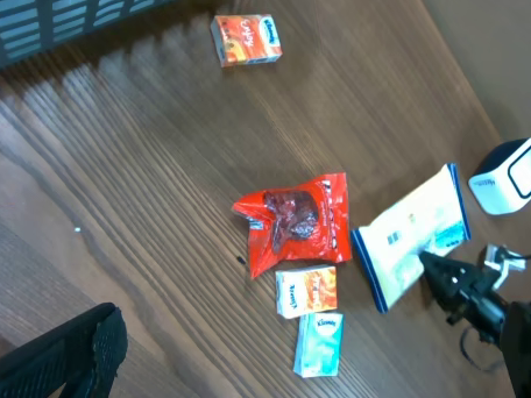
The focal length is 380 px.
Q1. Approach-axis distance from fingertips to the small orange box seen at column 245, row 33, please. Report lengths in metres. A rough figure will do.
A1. 0.40 m

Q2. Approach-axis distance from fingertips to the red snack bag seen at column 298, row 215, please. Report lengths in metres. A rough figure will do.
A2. 0.30 m

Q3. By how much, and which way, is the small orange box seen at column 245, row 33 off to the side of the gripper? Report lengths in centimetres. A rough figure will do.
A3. left: 8 cm

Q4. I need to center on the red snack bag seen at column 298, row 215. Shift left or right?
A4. left

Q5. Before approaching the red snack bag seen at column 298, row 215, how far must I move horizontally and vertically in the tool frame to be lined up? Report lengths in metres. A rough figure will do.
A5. left: 0.02 m, then down: 0.14 m

